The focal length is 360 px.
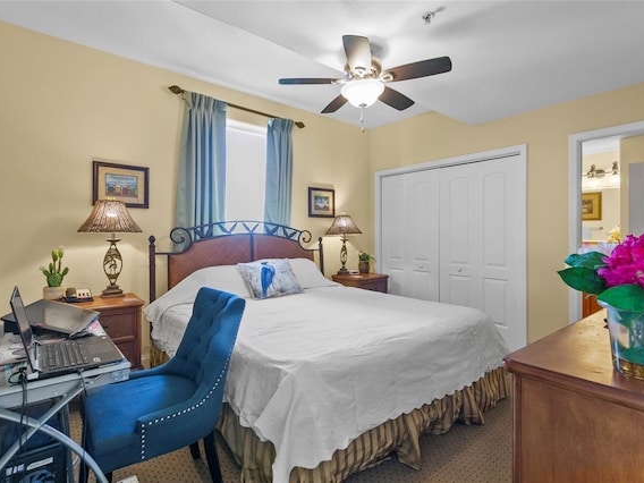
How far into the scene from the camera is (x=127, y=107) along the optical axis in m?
3.14

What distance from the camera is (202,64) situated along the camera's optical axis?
10.7 feet

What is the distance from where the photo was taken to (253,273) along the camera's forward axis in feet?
10.6

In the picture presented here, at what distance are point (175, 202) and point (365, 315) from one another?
2144mm

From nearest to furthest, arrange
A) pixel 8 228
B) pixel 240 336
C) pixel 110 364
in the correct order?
pixel 110 364
pixel 240 336
pixel 8 228

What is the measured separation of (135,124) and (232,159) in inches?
38.6

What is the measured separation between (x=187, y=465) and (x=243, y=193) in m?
2.64

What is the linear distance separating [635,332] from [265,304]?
2.38 m

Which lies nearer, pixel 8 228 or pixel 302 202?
pixel 8 228

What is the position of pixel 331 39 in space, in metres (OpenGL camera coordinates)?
(0.06, 1.33, -2.34)

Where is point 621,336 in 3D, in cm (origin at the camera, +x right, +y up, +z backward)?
(76, -24, -91)

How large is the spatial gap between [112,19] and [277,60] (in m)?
1.26

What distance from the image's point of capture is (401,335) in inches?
79.4

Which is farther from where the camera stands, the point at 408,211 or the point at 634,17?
the point at 408,211

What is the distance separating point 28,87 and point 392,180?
3.88m

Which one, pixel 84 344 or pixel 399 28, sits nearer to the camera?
pixel 84 344

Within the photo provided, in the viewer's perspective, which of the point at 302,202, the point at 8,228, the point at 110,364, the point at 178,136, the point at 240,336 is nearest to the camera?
the point at 110,364

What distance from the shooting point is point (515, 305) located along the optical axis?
373 centimetres

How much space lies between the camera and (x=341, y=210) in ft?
15.7

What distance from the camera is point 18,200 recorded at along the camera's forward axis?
268cm

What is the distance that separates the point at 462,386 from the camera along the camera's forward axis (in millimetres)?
2170

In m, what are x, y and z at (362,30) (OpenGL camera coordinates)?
(0.26, 1.35, -2.27)

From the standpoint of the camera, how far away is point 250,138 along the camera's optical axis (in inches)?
156
